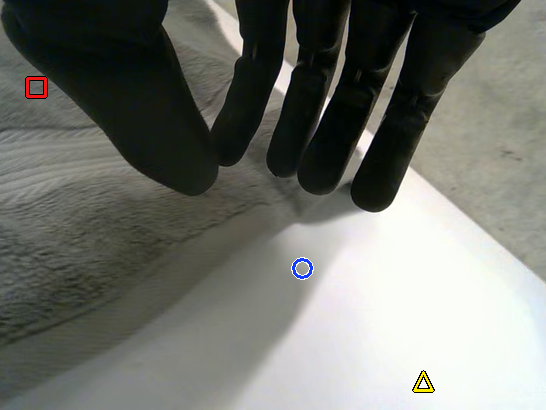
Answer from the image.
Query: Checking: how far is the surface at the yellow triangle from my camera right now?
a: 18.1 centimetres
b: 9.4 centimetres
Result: a
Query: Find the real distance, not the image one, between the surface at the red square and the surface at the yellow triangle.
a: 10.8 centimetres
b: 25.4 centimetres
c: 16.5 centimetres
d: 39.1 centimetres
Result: b
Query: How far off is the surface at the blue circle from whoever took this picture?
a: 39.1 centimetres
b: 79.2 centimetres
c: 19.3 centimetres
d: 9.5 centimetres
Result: c
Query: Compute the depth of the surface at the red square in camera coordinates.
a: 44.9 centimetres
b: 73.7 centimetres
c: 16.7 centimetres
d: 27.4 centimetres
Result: c
